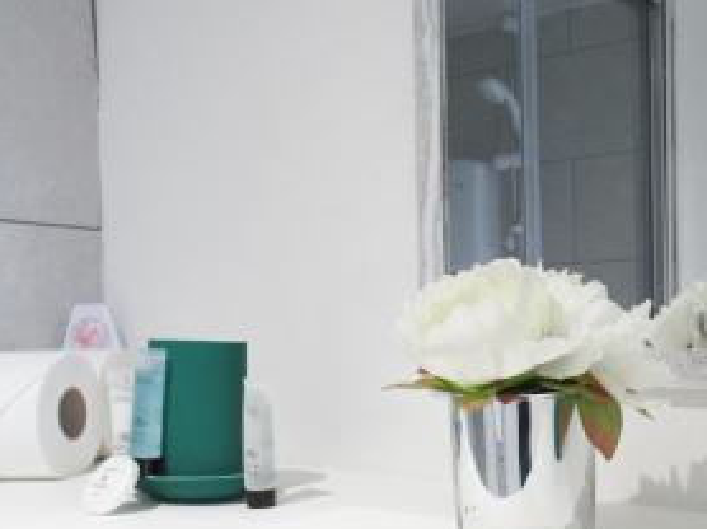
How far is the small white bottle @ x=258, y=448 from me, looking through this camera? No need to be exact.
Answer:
29 inches
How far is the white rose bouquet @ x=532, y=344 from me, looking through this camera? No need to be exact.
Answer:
22 inches
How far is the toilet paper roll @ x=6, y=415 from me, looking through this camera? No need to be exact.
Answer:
32 inches
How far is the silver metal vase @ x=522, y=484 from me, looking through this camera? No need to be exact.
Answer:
23 inches
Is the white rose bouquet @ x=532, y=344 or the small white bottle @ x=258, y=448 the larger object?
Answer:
the white rose bouquet
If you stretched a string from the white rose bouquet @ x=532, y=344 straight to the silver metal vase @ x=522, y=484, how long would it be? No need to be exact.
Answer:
3 inches
